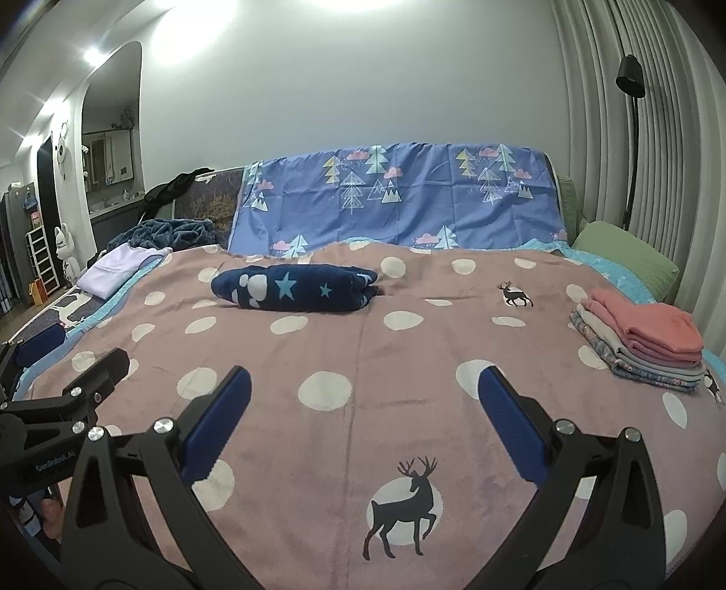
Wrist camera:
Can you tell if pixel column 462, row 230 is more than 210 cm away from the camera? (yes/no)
No.
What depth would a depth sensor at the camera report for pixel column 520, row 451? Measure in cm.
~7.1 cm.
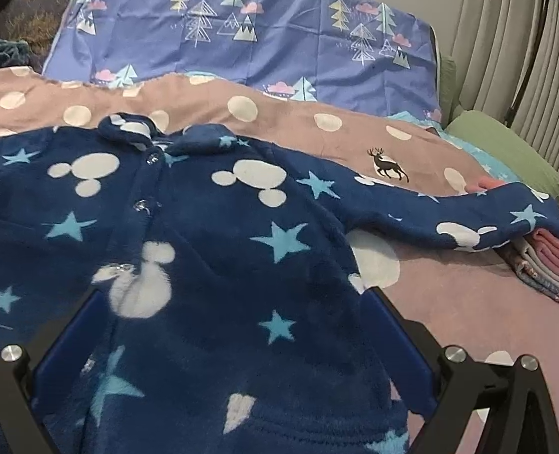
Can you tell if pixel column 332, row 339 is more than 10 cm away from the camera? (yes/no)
Yes.
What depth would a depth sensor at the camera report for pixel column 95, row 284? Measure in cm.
~18.8 cm.
